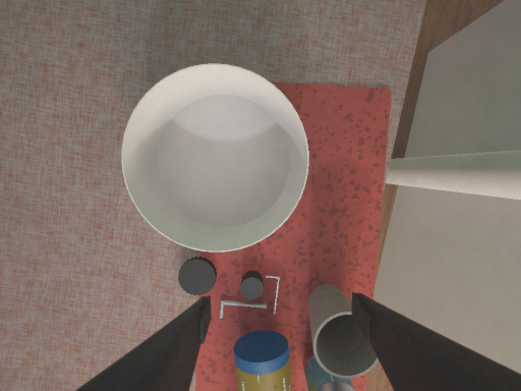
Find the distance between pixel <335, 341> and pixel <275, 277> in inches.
About 4.1 inches.
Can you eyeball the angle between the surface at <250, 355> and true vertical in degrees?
About 0 degrees.
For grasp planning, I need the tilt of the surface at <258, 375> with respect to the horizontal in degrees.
About 7 degrees.
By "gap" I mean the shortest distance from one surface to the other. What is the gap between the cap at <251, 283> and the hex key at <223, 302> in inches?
About 0.6 inches.
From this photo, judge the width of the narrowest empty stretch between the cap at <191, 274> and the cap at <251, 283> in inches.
About 1.3 inches.
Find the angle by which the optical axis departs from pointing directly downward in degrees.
About 5 degrees.
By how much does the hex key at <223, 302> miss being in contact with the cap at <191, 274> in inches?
About 0.8 inches.
